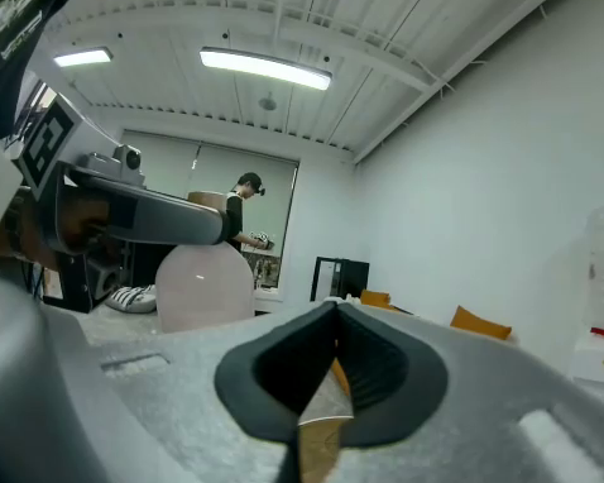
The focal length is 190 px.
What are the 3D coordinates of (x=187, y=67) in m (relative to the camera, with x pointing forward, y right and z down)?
(1.691, -1.562, -2.113)

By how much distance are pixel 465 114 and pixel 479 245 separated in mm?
1143

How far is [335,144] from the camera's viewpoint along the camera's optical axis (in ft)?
10.108

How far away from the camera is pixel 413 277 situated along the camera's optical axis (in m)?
1.663

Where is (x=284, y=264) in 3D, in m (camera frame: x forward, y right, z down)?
(3.148, -0.279, 0.382)

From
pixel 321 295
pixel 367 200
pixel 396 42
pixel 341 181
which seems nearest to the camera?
pixel 396 42

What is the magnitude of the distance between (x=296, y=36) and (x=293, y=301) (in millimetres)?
3430

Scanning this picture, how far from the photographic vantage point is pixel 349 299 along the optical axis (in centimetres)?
238.5

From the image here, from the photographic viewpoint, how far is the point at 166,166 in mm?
3008

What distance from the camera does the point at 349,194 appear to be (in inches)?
127.95

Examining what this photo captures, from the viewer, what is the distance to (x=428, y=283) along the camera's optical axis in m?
1.463

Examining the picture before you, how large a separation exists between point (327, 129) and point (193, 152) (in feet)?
8.011

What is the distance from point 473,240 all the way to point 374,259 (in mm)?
1416

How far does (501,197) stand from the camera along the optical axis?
32.65 inches

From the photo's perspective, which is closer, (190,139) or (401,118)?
(401,118)

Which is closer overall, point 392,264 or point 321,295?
point 392,264

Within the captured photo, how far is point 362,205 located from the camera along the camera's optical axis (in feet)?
9.858
